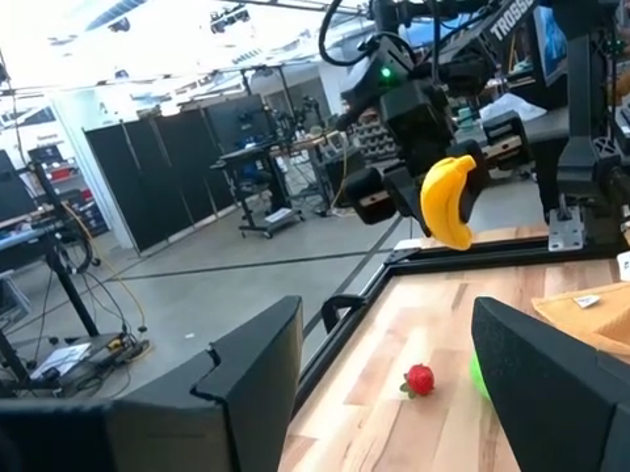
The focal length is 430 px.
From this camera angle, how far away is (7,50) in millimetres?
4334

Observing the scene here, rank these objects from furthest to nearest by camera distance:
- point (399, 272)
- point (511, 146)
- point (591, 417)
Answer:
1. point (399, 272)
2. point (511, 146)
3. point (591, 417)

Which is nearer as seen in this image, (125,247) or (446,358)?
(446,358)

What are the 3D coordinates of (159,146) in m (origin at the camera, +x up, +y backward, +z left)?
(1.075, -5.258, 1.850)

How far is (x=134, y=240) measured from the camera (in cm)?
518.5

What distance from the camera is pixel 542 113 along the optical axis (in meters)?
1.131

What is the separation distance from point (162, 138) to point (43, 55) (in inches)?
53.01

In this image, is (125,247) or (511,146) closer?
(511,146)

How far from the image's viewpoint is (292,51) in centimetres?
541.5

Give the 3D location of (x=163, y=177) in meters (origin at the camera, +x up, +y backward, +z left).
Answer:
(0.707, -5.327, 1.827)

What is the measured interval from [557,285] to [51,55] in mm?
5391

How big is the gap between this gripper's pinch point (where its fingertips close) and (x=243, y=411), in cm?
5.3

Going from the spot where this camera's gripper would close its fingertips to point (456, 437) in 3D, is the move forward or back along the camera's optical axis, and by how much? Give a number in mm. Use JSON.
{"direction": "forward", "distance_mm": 325}

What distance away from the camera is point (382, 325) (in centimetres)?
66.3

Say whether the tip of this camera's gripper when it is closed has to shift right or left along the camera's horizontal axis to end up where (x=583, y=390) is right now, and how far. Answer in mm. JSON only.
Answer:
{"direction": "right", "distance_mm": 21}

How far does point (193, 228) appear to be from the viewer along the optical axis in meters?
5.619

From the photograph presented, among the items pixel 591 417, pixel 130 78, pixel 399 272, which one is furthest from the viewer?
pixel 130 78

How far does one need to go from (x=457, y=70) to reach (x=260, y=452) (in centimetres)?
46.4

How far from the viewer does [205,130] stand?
5447 mm

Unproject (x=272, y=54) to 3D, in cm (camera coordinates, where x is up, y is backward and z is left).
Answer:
(226.7, -537.8, 52.3)

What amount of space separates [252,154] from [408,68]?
4.539 m

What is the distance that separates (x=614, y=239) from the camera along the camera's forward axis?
1.114m

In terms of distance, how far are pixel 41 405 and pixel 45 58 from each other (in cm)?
560.1

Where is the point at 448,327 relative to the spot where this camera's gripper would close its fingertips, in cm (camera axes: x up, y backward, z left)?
(-11.5, -50.7, -17.9)

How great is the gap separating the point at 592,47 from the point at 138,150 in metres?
5.267

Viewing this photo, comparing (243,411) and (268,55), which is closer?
(243,411)

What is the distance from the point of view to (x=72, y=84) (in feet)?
15.684
